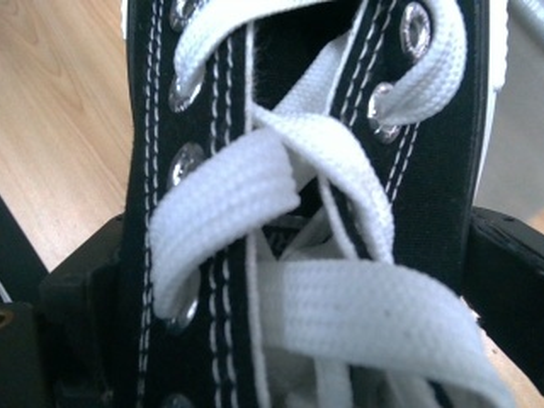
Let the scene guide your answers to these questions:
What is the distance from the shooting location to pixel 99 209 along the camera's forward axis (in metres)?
0.321

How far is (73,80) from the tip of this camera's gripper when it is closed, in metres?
0.318

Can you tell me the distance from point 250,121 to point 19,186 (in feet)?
1.146

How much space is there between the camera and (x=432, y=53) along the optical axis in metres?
0.062

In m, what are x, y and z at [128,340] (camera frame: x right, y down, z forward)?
(-0.024, 0.023, 0.063)

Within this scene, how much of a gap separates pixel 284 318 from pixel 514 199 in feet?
1.080

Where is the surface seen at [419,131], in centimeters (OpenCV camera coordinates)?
(2.8, -1.4, 7.0)

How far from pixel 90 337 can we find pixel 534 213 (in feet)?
1.158

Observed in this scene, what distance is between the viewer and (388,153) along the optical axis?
0.069 m

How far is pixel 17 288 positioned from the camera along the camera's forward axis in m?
0.382

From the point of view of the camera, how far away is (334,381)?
0.163 ft

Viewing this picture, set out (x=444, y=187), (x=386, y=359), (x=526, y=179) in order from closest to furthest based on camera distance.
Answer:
(x=386, y=359) → (x=444, y=187) → (x=526, y=179)

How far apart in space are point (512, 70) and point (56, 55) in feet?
1.360

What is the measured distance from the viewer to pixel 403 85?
0.211 feet

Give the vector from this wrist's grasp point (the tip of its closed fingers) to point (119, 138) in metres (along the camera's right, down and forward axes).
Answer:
(-0.145, -0.065, 0.217)

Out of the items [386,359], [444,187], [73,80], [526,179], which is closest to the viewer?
[386,359]

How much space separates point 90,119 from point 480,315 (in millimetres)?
340

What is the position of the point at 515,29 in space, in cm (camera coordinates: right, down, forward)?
(22.2, -15.9, 33.0)

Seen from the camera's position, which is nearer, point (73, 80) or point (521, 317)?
point (521, 317)

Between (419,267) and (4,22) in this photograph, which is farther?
(4,22)

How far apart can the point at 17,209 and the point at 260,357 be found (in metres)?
0.351

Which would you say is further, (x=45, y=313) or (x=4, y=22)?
(x=4, y=22)

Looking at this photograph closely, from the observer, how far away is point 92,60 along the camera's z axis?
0.340 m

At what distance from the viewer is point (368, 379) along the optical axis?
5.1cm

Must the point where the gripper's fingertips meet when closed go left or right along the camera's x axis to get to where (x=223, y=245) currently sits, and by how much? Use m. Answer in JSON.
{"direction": "left", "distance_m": 0.017}

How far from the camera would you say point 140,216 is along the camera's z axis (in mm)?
63

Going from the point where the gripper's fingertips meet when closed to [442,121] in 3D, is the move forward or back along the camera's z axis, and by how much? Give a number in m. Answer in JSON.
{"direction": "back", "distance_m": 0.042}
